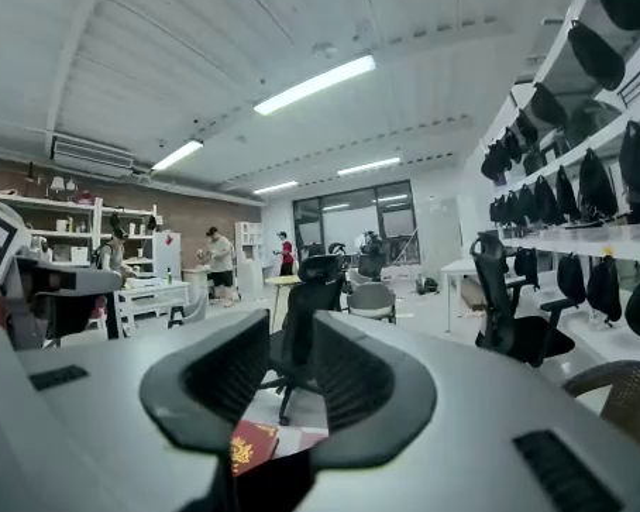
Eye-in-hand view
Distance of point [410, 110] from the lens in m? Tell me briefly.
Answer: The depth is 2.49 m.
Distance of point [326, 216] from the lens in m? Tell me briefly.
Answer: The depth is 4.95 m.
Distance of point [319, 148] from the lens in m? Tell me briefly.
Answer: The depth is 3.52 m.
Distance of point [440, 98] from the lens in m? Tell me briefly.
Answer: The depth is 2.19 m.
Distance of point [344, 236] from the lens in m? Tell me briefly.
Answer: The depth is 4.90 m.
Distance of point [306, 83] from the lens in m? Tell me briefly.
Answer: The depth is 1.39 m.
